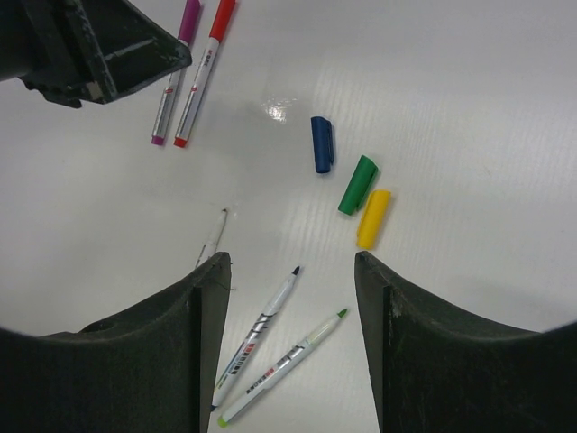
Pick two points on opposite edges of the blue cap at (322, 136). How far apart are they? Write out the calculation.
True size ≈ 4.1 cm
Endpoints: (320, 117), (326, 172)
Size in the image = √((326 − 320)² + (172 − 117)²) = 55 px
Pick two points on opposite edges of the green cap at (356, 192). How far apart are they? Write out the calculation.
True size ≈ 4.0 cm
Endpoints: (347, 214), (371, 160)
Size in the image = √((371 − 347)² + (214 − 160)²) = 59 px
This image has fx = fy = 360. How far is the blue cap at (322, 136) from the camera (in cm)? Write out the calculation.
Distance = focal length × true size / size in the image = 360 × 4.1 / 55 = 26.8 cm
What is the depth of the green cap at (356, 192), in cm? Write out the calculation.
Distance = focal length × true size / size in the image = 360 × 4.0 / 59 = 24.4 cm
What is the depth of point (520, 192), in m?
0.21
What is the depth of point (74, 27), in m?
0.19
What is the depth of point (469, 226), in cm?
22.0
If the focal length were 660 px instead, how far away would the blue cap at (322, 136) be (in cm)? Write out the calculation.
Distance = focal length × true size / size in the image = 660 × 4.1 / 55 = 49.2 cm
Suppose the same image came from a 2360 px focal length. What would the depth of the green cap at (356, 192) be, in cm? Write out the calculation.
Distance = focal length × true size / size in the image = 2360 × 4.0 / 59 = 160.0 cm
